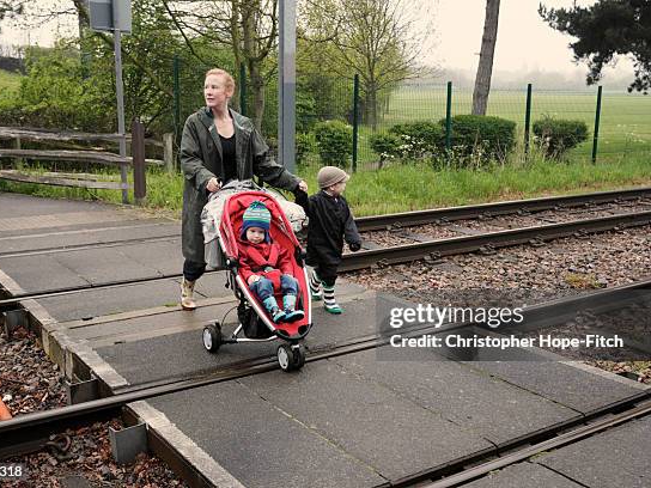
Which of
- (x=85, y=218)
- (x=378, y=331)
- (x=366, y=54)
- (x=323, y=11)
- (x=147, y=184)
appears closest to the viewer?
(x=378, y=331)

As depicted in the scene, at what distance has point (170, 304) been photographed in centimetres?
707

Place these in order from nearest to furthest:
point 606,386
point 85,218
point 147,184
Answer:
point 606,386 → point 85,218 → point 147,184

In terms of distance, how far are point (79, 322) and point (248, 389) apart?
6.92 feet

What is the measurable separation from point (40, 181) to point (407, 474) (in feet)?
37.8

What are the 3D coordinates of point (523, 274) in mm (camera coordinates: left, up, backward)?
(-2319, -357, -8730)

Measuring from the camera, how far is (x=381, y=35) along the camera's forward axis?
1158 inches

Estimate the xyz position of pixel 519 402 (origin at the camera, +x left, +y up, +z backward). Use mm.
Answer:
(-1301, -1061, -4989)

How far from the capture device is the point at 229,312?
259 inches

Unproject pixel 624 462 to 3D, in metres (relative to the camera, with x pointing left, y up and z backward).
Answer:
(-1.67, -1.22, -4.17)

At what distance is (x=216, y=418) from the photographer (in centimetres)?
469

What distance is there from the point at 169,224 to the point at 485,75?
1491cm

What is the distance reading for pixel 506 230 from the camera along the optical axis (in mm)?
11145

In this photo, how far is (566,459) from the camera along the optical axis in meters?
4.20

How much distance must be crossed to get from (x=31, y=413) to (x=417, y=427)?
2.50 meters

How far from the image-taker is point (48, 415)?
15.1ft

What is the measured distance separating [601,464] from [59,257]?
684 cm

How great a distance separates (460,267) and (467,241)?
913 millimetres

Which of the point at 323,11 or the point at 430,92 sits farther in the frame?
the point at 323,11

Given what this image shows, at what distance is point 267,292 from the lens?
5.38m

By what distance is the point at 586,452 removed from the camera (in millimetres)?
4286

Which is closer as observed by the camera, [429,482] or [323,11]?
[429,482]

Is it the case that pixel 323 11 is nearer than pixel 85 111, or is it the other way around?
pixel 85 111
